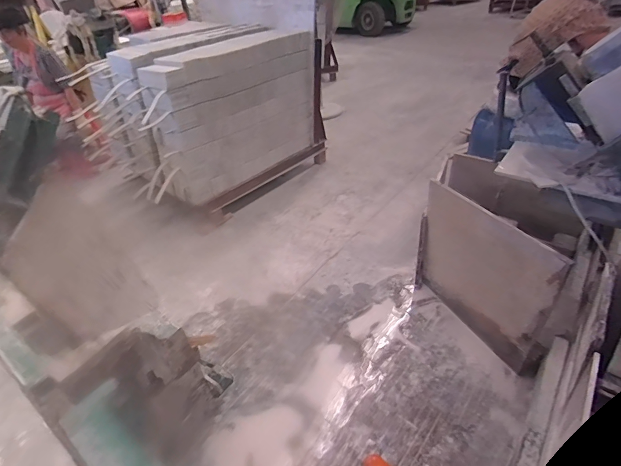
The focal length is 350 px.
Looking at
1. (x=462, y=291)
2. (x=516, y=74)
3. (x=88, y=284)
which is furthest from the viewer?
(x=516, y=74)

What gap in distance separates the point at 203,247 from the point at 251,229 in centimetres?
31.6

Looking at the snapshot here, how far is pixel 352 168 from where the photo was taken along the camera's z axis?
262.6 cm

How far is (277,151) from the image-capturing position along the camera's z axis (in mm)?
2358

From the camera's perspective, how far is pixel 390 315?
5.218ft

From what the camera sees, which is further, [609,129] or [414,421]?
[414,421]

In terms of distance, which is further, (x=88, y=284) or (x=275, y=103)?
(x=275, y=103)

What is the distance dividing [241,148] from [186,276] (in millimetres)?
842

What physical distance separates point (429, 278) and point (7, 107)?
5.397 ft

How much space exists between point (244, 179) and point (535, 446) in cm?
192.7

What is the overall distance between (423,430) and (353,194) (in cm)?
152.9

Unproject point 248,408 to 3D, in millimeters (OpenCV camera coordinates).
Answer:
(-226, 639, 1273)

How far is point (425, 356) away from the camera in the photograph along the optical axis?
1377mm

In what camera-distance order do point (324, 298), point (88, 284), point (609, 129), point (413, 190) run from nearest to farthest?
1. point (609, 129)
2. point (88, 284)
3. point (324, 298)
4. point (413, 190)

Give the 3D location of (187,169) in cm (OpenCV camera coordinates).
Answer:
(-74.7, -38.8, 212.2)

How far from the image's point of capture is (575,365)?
994mm

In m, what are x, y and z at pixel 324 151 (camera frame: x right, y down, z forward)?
(0.106, -0.608, 2.596)

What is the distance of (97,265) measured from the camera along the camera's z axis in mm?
1267

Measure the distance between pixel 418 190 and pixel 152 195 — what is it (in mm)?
1691

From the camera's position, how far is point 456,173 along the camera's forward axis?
1.935 metres

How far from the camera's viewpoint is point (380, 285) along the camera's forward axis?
68.67 inches

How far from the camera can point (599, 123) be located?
905 millimetres

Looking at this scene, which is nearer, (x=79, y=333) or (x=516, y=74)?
(x=79, y=333)
